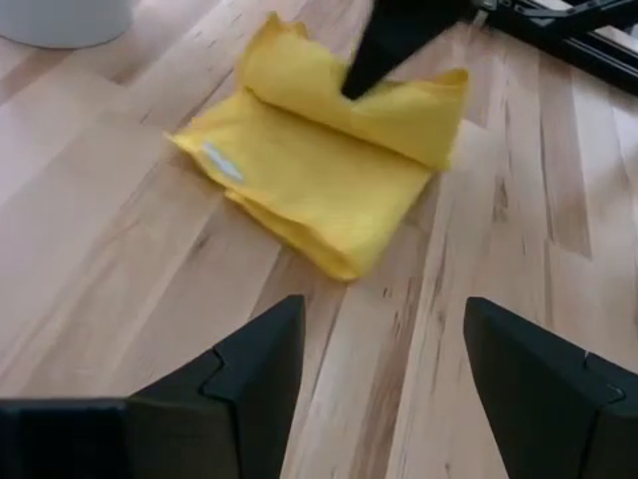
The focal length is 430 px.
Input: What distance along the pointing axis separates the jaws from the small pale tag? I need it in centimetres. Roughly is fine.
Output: About 17 centimeters.
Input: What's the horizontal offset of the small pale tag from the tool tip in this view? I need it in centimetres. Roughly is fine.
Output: Left: 9 centimeters.
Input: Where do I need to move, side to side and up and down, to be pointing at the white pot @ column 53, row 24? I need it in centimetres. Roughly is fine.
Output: Left: 20 centimeters, up: 9 centimeters.
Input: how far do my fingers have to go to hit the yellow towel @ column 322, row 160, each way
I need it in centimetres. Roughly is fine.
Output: Left: 3 centimeters, up: 1 centimeter, forward: 20 centimeters.
